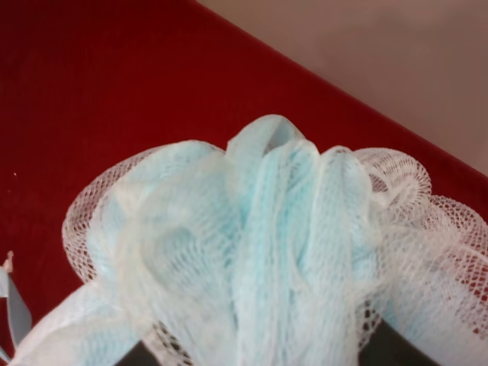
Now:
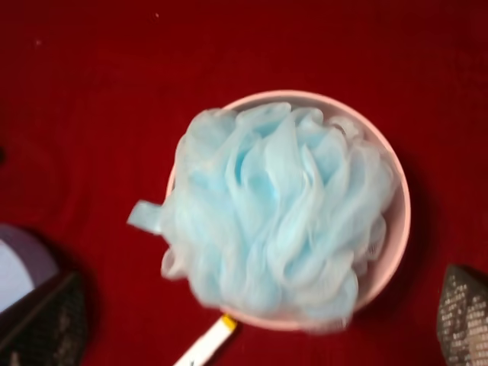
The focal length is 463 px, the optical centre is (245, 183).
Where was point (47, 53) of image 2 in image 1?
[23, 186]
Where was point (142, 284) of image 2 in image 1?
out of view
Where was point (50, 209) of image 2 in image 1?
out of view
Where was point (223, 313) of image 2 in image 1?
out of view
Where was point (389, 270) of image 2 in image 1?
out of view
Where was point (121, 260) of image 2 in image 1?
out of view
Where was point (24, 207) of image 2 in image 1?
out of view
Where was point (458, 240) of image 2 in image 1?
out of view
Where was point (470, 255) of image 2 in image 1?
out of view
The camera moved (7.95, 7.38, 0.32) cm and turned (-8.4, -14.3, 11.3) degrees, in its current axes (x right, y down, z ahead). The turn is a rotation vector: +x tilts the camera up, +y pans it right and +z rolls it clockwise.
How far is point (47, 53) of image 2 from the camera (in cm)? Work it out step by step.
In image 1: (23, 186)
Lens distortion: small
Corrected for the turn = (23, 186) rotated by (8.4, 14.3, -11.3) degrees = (149, 150)
Disparity in x = 149 - 47 = 102 px
Pixels from centre = 149 - 245 = -96 px
Depth = (focal length * move right - pixels from centre * move ahead) / disparity = (463 * 7.95 - (-96) * 0.32) / 102 = (3680.85 - (-30.72)) / 102 = 3711.57 / 102 = 36.4 cm
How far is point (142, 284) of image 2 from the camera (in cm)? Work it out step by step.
In image 1: out of view, so can't triangulate
Estimated depth: about 37.2 cm
